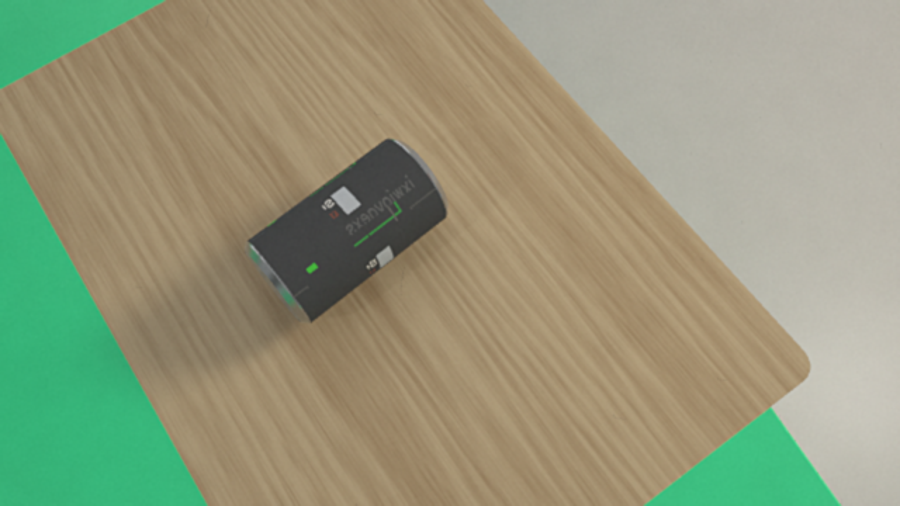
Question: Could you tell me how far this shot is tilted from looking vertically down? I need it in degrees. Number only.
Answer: 23

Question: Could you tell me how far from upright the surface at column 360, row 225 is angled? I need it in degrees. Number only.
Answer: 61

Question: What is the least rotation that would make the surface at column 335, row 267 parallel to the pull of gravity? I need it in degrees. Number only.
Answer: 40

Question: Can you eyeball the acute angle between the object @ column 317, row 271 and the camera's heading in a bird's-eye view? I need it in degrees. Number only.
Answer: 55

